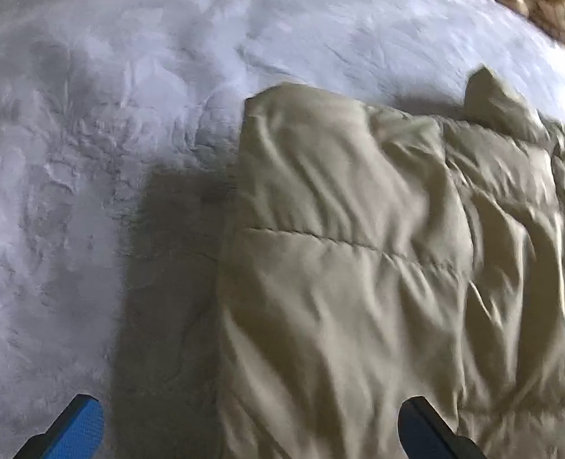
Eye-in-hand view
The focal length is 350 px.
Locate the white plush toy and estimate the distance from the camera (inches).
No white plush toy in view, so I can't say.
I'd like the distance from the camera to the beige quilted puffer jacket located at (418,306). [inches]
5.0 inches
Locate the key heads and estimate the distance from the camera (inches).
I don't see any key heads in this image.
